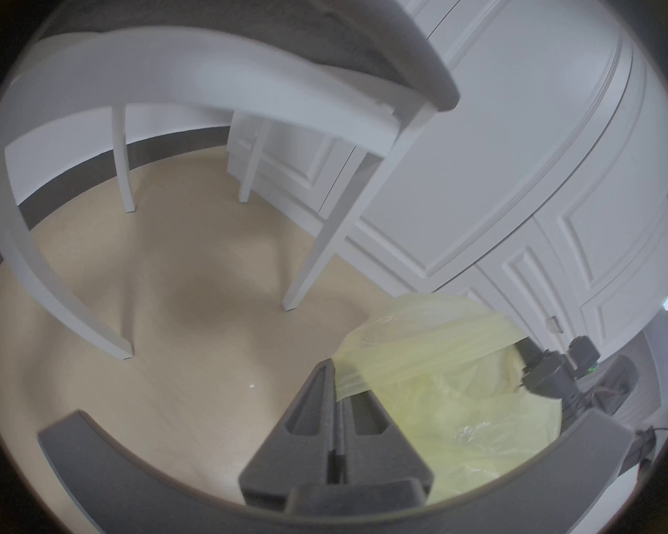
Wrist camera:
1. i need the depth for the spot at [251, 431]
22.7cm
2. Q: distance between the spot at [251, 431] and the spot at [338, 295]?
36.0cm
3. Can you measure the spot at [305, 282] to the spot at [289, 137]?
38.2cm
